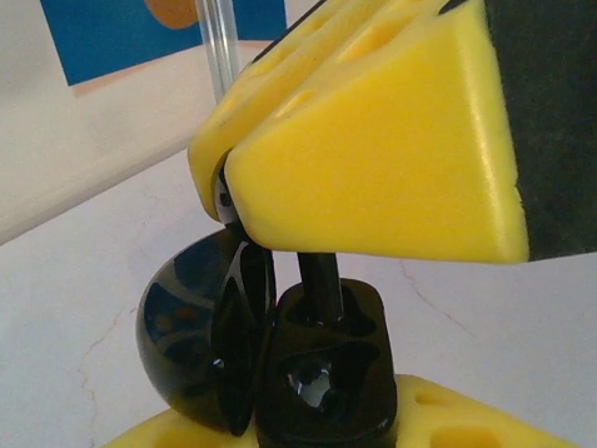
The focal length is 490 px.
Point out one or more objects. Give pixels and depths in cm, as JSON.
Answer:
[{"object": "earbud", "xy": [319, 274], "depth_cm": 8.3}]

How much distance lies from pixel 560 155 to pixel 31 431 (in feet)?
1.183

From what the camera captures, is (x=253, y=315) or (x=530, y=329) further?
(x=530, y=329)

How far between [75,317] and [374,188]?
418mm

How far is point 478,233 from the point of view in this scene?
0.061 m

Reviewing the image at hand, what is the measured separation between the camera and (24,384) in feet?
1.184

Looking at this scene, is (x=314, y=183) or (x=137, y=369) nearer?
(x=314, y=183)

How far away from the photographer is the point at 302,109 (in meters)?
0.063

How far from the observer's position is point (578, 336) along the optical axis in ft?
1.107

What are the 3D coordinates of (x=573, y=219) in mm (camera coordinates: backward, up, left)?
(-67, 1, -39)

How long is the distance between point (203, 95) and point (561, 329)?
2.119 feet

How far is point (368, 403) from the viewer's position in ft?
0.225

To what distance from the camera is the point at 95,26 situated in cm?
63.4

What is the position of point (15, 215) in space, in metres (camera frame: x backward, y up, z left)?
(-0.586, 0.010, 0.328)

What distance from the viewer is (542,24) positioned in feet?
0.191

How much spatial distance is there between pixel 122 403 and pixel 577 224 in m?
0.333

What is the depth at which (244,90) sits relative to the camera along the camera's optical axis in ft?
0.296

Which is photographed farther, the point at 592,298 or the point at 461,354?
the point at 592,298
